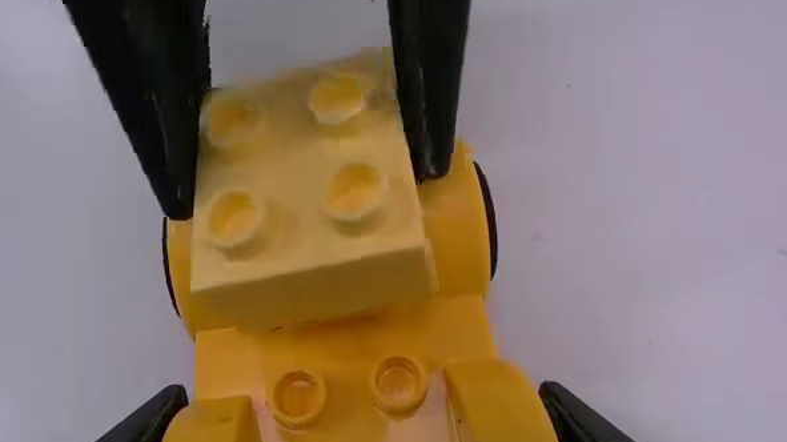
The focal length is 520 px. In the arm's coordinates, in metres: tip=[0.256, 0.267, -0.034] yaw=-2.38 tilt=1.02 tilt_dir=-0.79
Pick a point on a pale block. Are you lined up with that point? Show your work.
Pale block: at (308, 197)
Going straight down, the gripper lands at: (366, 414)
Gap right in the picture ≈ -0.007 m
Gap up in the picture ≈ 0.020 m
Picture right, in the arm's axes = (cos(yaw), sin(yaw)) = (cos(-2.38), sin(-2.38)) = (-0.724, -0.690)
Picture up, in the arm's axes = (-sin(yaw), cos(yaw)) = (0.690, -0.724)
Move = gap right · picture right + gap up · picture up = -0.007 · (-0.724, -0.690) + 0.020 · (0.690, -0.724) = (0.019, -0.010) m
New position = tip + move = (0.256, 0.267) + (0.019, -0.010) = (0.275, 0.257) m
Length of the move = √(0.019² + (-0.010)²) = 0.021 m
Lined up (within 0.02 m)? 0.021 ≥ 0.02, so no
